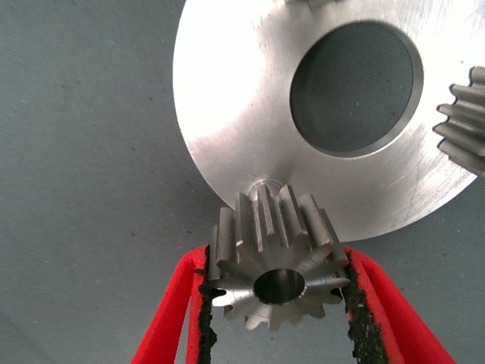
Ignore everything else; how wide is the smaller gear at x=278, y=261? Reply in plain English.
To grasp the smaller gear at x=278, y=261, the gripper must open about 0.039 m.

How far does the round metal plate at x=241, y=48 lie from the point of view of this shot? Reply in plain English.
Relative to the camera, the round metal plate at x=241, y=48 sits at a depth of 0.108 m.

depth from camera for the smaller gear at x=278, y=261
Reply in plain English.
Seen from the camera, the smaller gear at x=278, y=261 lies at a depth of 0.080 m.

